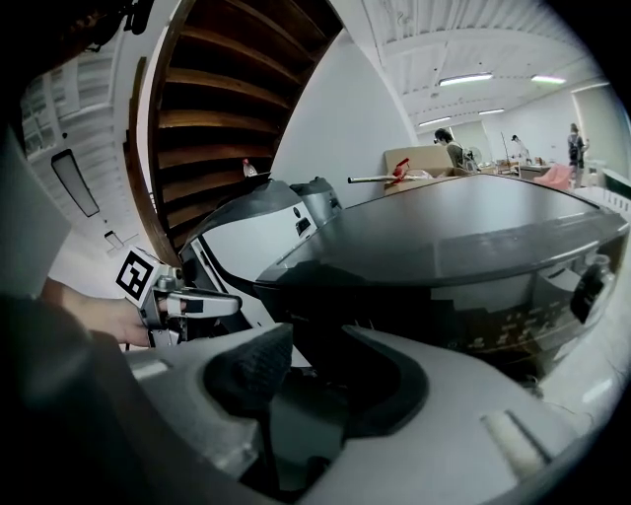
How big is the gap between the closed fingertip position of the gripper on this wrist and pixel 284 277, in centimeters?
11.9

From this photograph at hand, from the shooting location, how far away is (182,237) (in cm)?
126.4

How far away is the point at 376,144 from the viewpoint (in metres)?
1.188

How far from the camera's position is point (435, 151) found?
0.941 meters

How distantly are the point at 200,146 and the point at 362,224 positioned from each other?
1.436m

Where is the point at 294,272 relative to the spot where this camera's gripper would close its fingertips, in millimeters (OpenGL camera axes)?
(-24, 24, -103)

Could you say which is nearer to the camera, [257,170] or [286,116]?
[286,116]

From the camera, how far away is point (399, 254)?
5.33 inches

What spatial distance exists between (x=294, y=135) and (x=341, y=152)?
22.38 inches

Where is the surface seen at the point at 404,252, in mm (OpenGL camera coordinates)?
(89, 0, -136)

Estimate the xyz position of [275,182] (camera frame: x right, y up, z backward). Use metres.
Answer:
(-0.172, 0.294, -0.589)

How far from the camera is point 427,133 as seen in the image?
86.76 inches

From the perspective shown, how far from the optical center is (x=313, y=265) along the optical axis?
19.0cm

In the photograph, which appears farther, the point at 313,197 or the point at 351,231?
the point at 313,197

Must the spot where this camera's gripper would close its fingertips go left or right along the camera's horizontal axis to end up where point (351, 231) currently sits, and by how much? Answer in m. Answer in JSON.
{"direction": "right", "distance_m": 0.071}

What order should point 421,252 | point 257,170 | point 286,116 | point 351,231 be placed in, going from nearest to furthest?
point 421,252
point 351,231
point 286,116
point 257,170

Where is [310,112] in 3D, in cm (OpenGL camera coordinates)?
(-6.2, 144.2, -121.1)

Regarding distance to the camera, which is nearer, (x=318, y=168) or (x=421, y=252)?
(x=421, y=252)

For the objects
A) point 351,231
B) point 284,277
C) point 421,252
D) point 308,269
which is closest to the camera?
point 421,252

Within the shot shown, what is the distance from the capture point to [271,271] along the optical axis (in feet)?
0.855

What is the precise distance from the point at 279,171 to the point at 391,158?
1256 millimetres

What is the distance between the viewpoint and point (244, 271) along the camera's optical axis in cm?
51.3

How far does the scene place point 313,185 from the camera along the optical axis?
1130mm

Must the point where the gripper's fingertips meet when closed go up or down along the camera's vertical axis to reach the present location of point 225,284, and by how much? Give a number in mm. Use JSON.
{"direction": "down", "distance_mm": 82}

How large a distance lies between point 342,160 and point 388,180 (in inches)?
30.48

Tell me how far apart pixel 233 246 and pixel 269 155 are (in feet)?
5.072

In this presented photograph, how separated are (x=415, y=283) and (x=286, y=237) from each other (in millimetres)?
489
